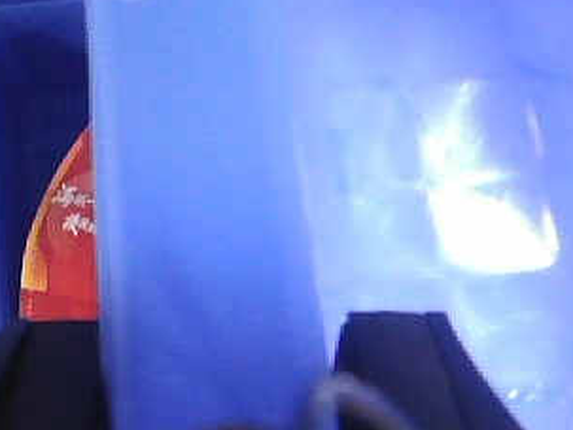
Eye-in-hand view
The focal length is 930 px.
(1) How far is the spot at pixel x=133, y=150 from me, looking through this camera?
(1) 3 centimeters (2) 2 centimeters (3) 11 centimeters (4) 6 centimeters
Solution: (3) 11 centimeters
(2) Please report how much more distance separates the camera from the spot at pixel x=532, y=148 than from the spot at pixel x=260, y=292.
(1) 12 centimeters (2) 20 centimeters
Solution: (2) 20 centimeters
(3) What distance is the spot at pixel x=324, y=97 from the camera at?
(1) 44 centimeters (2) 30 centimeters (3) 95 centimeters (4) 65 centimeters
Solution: (2) 30 centimeters
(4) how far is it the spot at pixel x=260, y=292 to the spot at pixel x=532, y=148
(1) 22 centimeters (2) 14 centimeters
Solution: (1) 22 centimeters
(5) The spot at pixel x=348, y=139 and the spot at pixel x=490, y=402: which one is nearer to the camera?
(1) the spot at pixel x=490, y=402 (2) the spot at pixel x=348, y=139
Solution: (1) the spot at pixel x=490, y=402
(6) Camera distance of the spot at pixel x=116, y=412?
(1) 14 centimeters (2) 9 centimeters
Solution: (2) 9 centimeters
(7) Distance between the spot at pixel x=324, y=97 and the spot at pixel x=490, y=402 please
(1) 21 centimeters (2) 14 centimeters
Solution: (1) 21 centimeters
